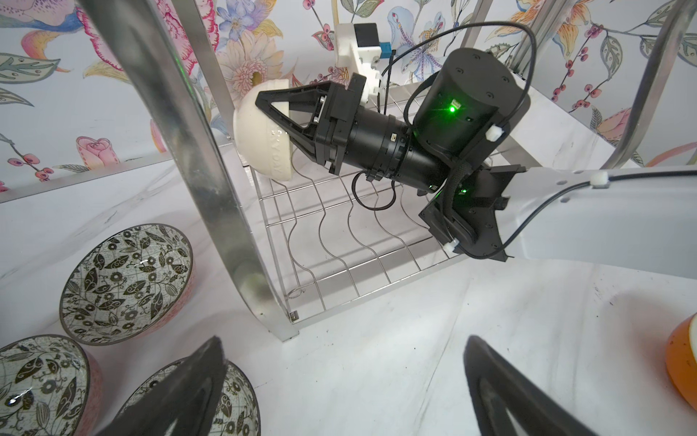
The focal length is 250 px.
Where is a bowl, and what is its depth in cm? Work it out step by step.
Position in the image: (127, 289)
Edge pixels: (111, 236), (141, 332)
Size in pixels = √((141 − 111)² + (332 − 236)²) = 101 px
Real size ≈ 10.4 cm
Depth = focal length × real size ÷ size in pixels = 250 × 10.4 ÷ 101 = 25.7 cm
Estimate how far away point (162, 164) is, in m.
0.402
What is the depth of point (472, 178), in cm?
23.6
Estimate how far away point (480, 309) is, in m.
0.298
